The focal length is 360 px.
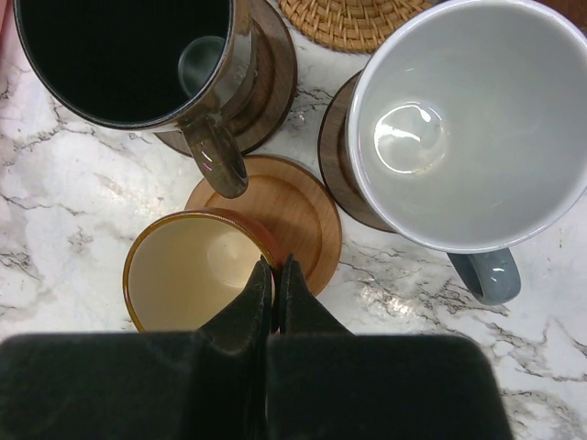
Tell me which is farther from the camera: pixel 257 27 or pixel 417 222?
pixel 257 27

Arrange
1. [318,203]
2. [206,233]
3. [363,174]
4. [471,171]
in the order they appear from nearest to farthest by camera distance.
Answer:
[363,174] < [471,171] < [206,233] < [318,203]

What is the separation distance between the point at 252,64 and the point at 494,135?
0.104 metres

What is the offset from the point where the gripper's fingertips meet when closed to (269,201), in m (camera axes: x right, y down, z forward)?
(-0.008, -0.031, 0.046)

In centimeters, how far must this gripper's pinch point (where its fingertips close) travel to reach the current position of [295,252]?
4.9

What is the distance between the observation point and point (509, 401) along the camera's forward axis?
20.8 cm

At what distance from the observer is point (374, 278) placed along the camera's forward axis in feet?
0.666

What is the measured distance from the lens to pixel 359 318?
0.208m

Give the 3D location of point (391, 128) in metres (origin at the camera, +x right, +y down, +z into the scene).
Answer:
(0.046, -0.045, 0.174)

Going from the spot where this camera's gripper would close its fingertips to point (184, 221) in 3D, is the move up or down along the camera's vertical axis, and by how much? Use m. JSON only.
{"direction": "up", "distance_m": 0.020}

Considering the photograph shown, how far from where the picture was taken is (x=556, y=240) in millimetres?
190

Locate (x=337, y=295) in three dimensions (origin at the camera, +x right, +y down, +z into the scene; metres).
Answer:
(0.024, 0.042, 0.207)

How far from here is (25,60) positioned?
0.201 m

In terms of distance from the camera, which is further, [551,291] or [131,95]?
[551,291]

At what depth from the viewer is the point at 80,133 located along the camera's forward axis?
20.5 centimetres

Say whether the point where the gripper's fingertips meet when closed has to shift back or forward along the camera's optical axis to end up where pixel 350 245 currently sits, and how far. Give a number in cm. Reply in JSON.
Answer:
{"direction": "forward", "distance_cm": 5.2}

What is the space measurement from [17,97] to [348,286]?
8.62 inches

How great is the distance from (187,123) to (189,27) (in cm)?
8.3

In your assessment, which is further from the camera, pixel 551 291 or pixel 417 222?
pixel 551 291

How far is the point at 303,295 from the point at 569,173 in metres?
0.082

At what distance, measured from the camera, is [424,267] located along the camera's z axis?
19.9 centimetres

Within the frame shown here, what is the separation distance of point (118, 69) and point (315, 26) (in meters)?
0.095

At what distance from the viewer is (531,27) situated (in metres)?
0.093

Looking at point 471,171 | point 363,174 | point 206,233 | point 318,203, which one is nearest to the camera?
point 363,174

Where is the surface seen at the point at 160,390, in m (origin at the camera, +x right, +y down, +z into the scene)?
(-0.012, 0.015, 0.031)

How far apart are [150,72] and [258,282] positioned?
0.371 ft

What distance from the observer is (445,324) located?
0.204 metres
